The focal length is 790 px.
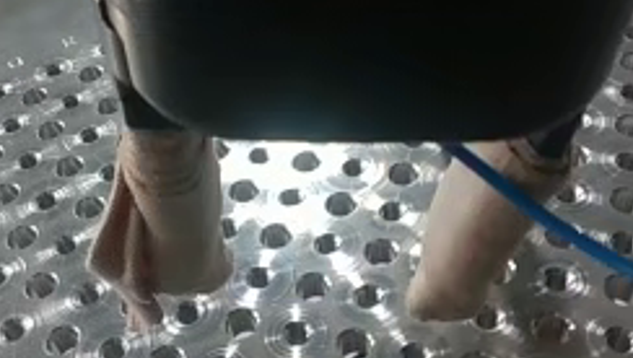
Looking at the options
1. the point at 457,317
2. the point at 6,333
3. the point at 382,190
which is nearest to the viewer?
the point at 457,317

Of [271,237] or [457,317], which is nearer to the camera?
[457,317]

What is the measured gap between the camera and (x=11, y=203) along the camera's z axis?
0.228 metres

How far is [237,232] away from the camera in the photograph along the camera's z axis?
0.694ft

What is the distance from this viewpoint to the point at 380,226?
20.7cm

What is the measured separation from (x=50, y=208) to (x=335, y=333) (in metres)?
0.095

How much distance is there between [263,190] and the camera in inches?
8.69

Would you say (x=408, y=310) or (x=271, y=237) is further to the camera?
(x=271, y=237)

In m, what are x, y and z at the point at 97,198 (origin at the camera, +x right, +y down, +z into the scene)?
(-0.064, 0.006, 0.226)

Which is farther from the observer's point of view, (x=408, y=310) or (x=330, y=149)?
(x=330, y=149)

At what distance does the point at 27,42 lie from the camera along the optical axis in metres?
0.285

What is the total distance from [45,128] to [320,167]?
9.4cm

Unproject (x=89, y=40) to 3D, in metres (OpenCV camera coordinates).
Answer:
(-0.081, -0.050, 0.282)

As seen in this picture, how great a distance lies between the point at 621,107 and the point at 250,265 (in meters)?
0.114

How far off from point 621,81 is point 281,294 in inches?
4.70

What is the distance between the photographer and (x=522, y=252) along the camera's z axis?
19.6 cm

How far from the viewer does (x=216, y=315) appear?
192 millimetres

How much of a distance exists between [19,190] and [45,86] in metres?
0.049

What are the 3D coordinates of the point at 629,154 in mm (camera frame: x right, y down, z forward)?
(83, -6, 216)

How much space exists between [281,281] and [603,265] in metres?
0.078

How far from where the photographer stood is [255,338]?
18.6 centimetres

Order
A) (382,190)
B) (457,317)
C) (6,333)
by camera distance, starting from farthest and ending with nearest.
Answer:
1. (382,190)
2. (6,333)
3. (457,317)

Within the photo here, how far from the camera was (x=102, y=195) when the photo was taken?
22.6cm
